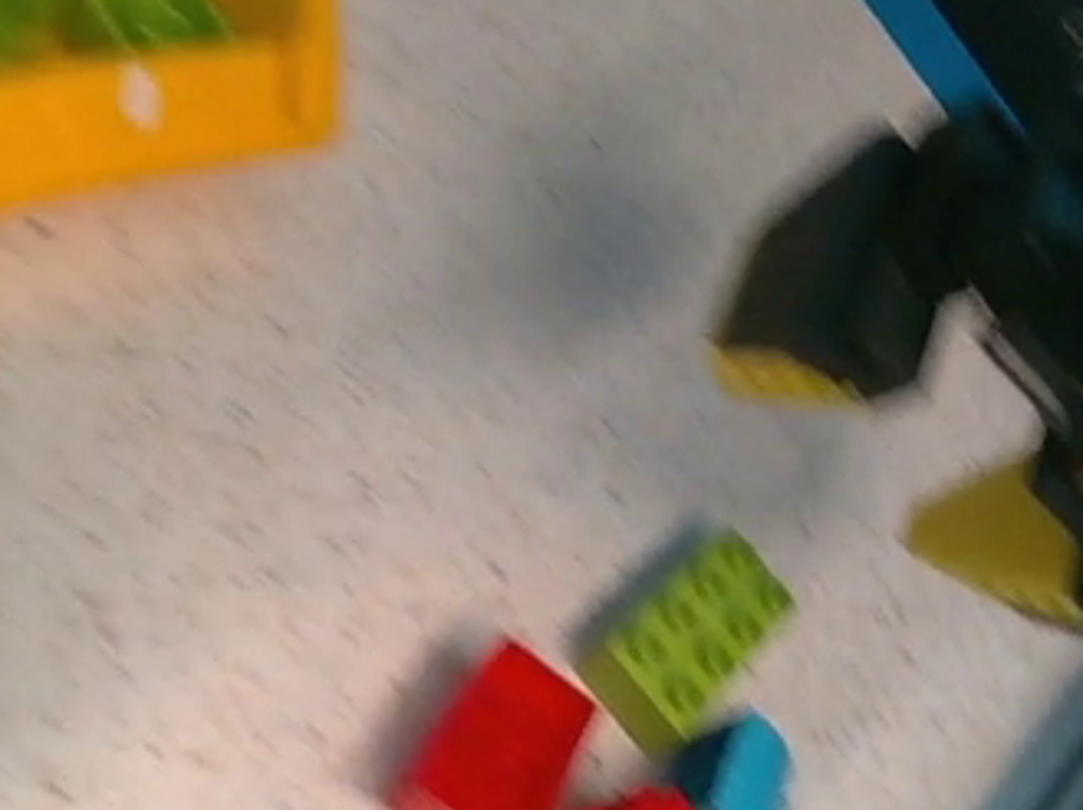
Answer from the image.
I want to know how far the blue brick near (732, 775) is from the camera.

About 32.9 cm from the camera.

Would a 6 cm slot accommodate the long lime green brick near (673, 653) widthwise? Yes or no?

yes

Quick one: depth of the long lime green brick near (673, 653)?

34.7 cm, roughly.

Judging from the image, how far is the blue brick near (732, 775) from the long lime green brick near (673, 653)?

That's roughly 3.8 cm.

